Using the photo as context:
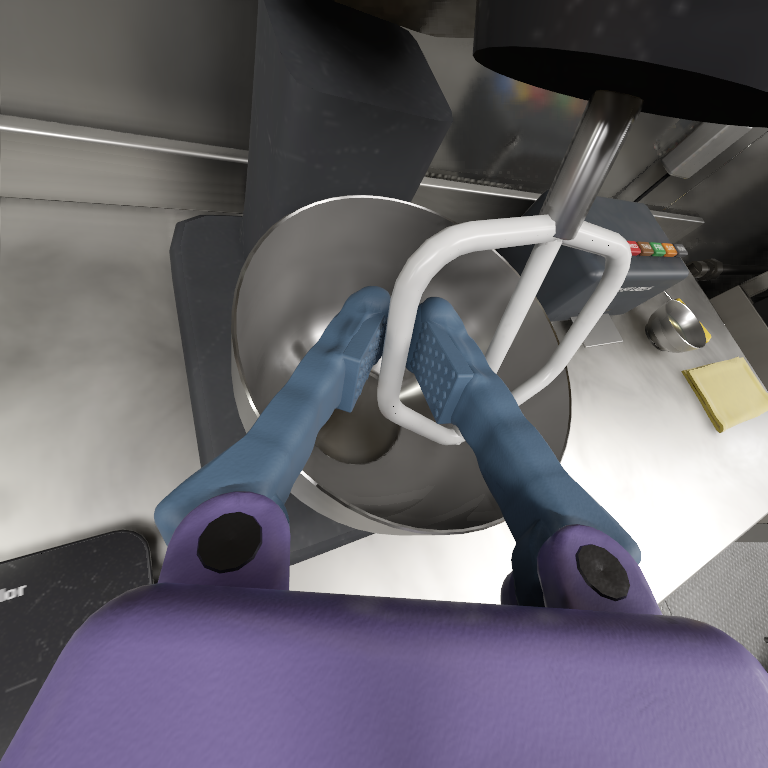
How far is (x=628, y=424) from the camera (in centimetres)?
52.8

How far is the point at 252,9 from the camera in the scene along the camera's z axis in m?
0.260

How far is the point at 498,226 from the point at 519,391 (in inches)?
3.96

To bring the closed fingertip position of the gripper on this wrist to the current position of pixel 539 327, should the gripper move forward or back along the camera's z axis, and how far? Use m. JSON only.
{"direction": "forward", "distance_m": 0.107}

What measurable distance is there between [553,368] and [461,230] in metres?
0.109

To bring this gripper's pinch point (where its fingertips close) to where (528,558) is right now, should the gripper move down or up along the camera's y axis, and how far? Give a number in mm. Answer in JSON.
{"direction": "down", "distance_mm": 58}

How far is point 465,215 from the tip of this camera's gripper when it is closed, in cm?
46.9

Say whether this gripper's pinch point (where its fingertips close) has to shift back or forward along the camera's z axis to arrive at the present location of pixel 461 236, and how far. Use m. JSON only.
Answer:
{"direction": "back", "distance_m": 0.036}

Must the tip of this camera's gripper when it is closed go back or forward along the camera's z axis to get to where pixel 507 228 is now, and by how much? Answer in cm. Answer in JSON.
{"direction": "back", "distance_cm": 3.0}

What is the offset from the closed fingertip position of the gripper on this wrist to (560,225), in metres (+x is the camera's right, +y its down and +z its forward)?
(0.051, -0.028, -0.023)

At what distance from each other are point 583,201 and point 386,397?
0.089 m

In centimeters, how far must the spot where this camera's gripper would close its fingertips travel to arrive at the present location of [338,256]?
14.4

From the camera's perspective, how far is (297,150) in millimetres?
204

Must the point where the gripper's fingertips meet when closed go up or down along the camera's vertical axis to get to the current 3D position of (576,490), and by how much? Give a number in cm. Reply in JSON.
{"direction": "down", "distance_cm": 4.7}

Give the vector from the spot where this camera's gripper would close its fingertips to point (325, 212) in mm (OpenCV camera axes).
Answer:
(-40, -79, 72)

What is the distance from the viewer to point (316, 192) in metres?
0.233

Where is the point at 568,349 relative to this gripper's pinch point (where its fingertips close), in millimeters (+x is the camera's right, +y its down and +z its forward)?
(86, 6, 37)

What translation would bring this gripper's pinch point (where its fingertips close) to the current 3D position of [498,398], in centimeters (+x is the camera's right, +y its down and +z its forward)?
(2.7, 2.7, -3.7)

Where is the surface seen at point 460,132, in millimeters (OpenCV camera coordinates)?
(91, -298, 410)

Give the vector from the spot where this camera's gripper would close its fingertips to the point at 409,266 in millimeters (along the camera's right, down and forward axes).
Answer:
(2, -11, -33)
